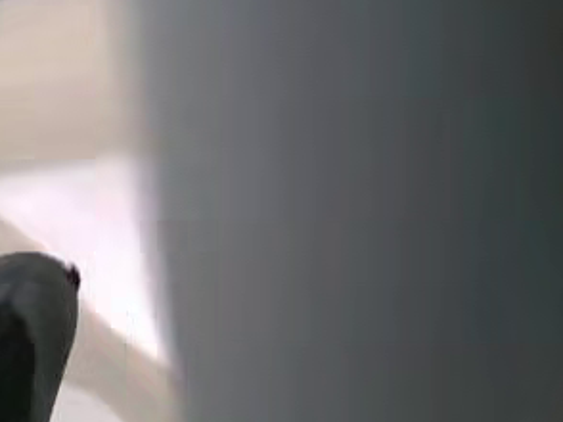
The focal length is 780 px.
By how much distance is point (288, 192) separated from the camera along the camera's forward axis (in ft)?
0.156

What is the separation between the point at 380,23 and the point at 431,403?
0.023 m

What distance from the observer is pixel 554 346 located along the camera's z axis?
4.6 cm

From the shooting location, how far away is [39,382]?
0.261 ft

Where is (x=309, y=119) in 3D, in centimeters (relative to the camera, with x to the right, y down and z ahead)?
(0.1, -0.5, 4.5)

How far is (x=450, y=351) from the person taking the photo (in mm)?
47

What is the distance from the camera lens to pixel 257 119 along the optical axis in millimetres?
47

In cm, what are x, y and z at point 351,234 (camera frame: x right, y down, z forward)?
(0.4, 0.1, 4.6)

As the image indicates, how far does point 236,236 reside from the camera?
0.051 metres

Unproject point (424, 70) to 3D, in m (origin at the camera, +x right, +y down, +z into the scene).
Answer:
(0.008, -0.008, 0.042)

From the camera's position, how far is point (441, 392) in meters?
0.048

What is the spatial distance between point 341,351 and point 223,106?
0.018 metres

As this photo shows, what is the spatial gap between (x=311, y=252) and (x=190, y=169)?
0.037 ft

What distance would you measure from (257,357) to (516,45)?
0.087 feet

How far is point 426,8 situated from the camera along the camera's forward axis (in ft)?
0.134

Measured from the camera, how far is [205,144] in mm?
53
